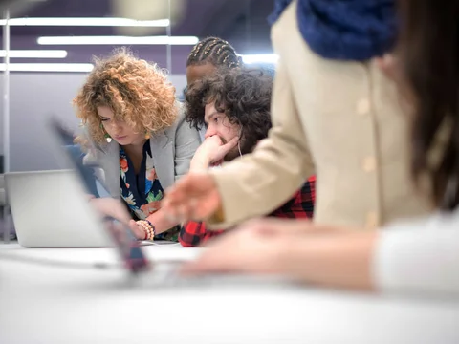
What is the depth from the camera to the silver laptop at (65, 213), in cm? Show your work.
Opposite edges: (4, 175), (113, 245)
Real size across the line of sight ≈ 31.2 cm
Size in pixels = √((113 − 4)² + (245 − 175)²) = 130 px
Focal length ≈ 650 px
Depth = focal length × real size / size in pixels = 650 × 31.2 / 130 = 156.0 cm
